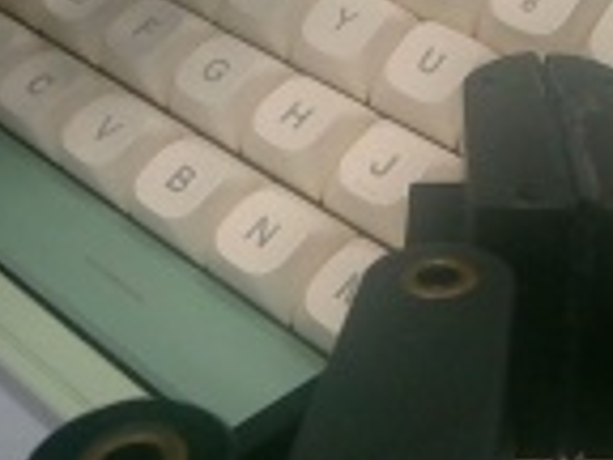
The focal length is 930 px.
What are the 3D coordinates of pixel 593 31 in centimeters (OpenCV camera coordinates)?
(4.5, -3.1, 13.8)

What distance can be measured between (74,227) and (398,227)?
5.4 centimetres

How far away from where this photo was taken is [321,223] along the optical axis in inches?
5.70

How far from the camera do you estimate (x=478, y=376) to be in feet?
0.199

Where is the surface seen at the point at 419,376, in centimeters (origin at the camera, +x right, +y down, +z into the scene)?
(0.8, 1.0, 6.2)

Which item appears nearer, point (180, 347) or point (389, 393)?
point (389, 393)

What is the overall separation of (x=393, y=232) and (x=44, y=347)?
5.8 centimetres

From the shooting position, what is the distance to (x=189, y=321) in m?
0.144

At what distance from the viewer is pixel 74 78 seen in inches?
6.82

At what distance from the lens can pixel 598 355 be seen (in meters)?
0.077

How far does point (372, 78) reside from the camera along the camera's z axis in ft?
0.509

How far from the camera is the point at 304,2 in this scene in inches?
6.46

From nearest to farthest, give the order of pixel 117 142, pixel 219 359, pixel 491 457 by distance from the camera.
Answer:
pixel 491 457, pixel 219 359, pixel 117 142

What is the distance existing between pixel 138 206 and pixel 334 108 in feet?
0.116

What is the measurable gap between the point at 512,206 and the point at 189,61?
102 millimetres

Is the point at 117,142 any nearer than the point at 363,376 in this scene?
No

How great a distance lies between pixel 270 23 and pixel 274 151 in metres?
0.027

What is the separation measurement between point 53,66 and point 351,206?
0.066 metres

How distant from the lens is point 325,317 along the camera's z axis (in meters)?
0.136

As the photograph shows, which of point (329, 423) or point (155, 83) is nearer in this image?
point (329, 423)

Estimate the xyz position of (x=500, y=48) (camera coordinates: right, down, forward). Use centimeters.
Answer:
(3.2, -3.0, 15.0)

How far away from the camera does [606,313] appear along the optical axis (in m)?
0.076

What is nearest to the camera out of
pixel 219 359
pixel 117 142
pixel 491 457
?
pixel 491 457
